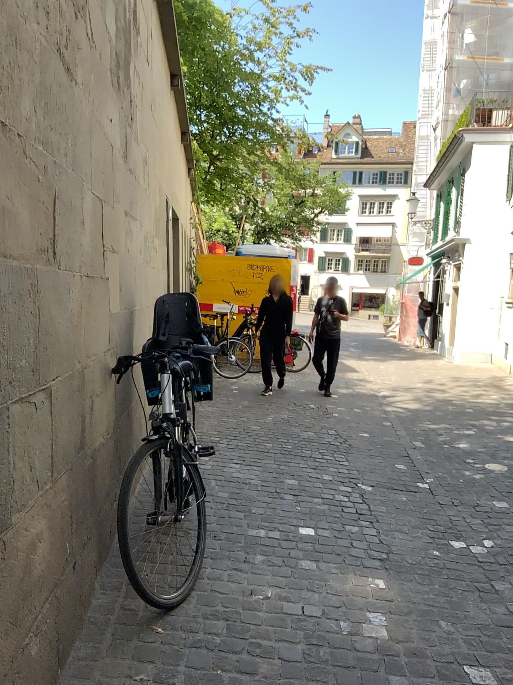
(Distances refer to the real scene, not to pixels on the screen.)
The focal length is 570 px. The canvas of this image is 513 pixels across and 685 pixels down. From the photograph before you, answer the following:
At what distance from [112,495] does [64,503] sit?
2.99 feet

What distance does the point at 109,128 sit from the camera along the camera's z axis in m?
2.80

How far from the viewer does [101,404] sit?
261cm

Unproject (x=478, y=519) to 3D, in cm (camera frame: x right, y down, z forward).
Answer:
(145, 117, 375)

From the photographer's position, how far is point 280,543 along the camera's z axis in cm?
313

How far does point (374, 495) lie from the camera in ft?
13.4

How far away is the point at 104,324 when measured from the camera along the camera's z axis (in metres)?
2.69

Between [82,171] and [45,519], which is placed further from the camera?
[82,171]

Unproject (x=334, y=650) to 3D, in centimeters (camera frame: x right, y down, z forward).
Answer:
(29, 119, 219)

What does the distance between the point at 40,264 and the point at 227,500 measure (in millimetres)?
2424

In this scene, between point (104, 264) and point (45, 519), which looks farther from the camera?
point (104, 264)

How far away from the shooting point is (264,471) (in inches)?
174

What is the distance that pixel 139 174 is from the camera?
13.2 ft

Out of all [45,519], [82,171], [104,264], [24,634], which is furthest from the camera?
[104,264]

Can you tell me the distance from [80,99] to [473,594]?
2812 mm

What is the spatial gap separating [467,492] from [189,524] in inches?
86.9

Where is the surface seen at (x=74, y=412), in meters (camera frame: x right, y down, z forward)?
(-0.67, 0.26, 2.11)

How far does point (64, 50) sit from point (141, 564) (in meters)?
2.16

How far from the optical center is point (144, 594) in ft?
7.34

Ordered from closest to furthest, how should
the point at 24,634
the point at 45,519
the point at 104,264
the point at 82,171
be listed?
the point at 24,634 → the point at 45,519 → the point at 82,171 → the point at 104,264

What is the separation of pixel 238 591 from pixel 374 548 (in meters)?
0.96

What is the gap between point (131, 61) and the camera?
367cm
